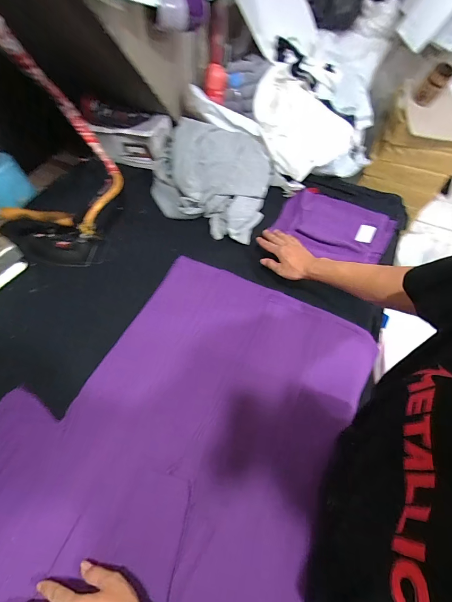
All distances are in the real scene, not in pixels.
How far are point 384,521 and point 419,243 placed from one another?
152.1cm

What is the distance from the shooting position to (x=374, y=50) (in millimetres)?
1175

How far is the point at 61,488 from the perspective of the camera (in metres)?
0.52

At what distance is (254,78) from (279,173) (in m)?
0.28

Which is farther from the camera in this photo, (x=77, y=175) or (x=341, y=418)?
(x=77, y=175)

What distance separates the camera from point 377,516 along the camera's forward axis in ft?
1.66

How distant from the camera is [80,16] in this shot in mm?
603

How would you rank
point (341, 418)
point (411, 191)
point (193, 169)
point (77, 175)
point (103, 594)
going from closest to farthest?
point (103, 594), point (341, 418), point (193, 169), point (77, 175), point (411, 191)

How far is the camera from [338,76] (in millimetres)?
954

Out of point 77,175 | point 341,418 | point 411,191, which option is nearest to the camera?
point 341,418

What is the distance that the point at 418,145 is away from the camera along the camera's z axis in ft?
3.90

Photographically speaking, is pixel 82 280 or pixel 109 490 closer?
pixel 109 490

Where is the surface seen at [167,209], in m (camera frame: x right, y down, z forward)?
(-0.168, -0.260, 0.857)

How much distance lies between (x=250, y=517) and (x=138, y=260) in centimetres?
65.0

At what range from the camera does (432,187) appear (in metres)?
1.33

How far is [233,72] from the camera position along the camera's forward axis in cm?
91.3

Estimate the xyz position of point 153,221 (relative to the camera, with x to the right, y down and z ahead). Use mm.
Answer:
(-206, -225, 849)

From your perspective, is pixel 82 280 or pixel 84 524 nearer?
pixel 84 524

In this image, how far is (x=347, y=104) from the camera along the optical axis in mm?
971

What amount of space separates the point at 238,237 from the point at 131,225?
303 mm

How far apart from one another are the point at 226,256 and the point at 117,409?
0.47 meters

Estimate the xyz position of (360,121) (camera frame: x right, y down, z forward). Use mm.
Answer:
(422, -563, 959)

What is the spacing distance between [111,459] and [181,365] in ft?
0.71
